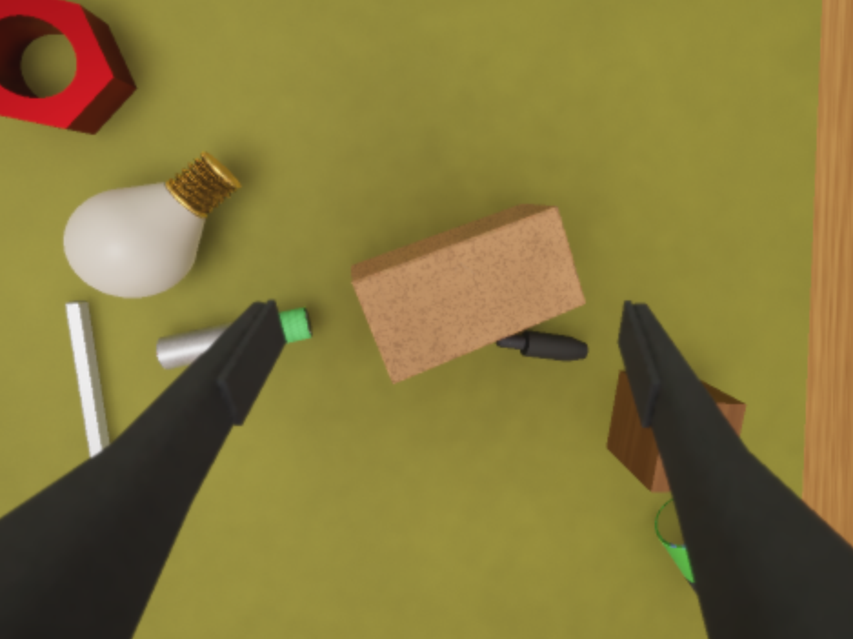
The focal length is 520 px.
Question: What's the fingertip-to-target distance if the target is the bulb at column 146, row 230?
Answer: Around 91 millimeters

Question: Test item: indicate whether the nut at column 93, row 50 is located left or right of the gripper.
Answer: Left

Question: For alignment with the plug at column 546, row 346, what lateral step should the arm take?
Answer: 27 millimeters to the right

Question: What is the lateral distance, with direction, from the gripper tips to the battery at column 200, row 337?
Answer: 83 millimeters to the left

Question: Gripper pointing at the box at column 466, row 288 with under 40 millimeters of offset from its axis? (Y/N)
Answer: Y

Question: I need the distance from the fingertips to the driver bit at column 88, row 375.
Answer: Around 128 millimeters

